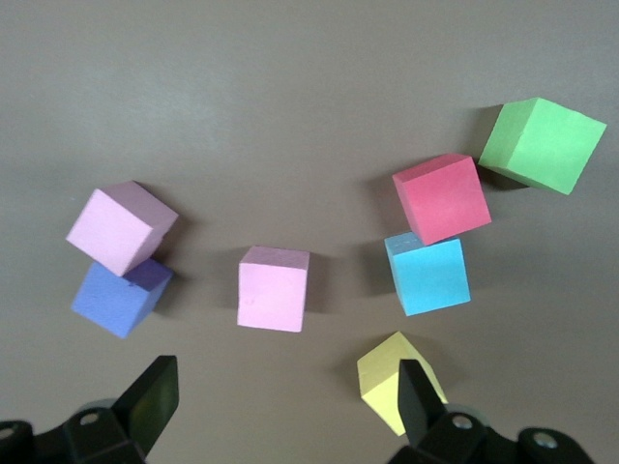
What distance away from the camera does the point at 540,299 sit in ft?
1.293

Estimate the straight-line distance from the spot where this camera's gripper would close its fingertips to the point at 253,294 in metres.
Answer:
0.185

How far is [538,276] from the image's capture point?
0.388 meters

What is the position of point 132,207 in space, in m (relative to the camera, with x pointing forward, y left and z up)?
(0.340, 0.164, 0.026)

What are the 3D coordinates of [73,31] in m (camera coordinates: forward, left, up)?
(0.353, 0.226, 0.194)

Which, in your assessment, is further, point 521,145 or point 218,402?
point 218,402

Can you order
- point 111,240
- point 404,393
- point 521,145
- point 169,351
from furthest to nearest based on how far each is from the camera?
point 169,351 → point 111,240 → point 521,145 → point 404,393

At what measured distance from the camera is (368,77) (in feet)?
1.147

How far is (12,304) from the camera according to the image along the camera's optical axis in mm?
429

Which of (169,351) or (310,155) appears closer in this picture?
(310,155)

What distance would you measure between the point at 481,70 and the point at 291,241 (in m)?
0.243

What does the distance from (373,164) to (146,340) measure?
32.3cm

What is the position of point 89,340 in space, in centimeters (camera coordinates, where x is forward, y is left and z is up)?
(43.6, 26.1, -12.3)

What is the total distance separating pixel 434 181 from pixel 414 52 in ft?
0.416

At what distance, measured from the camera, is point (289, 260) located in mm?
359

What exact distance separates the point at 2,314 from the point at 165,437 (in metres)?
0.241

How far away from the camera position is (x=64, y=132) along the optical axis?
14.84 inches

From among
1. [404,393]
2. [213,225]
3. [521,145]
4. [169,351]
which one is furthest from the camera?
[169,351]

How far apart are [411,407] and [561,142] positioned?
0.273 meters

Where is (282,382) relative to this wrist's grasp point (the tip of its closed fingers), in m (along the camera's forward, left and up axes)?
(0.271, 0.024, -0.108)

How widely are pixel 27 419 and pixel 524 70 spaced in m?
0.684

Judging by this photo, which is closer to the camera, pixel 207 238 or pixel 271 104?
pixel 271 104

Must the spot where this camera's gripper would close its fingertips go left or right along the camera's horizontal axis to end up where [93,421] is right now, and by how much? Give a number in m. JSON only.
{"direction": "left", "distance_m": 0.050}

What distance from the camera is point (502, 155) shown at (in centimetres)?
32.0

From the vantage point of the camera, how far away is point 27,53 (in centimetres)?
36.0

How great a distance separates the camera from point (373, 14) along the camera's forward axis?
33.6cm

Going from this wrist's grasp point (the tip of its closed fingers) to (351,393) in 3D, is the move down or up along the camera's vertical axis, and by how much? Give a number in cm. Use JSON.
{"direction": "down", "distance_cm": 12.2}
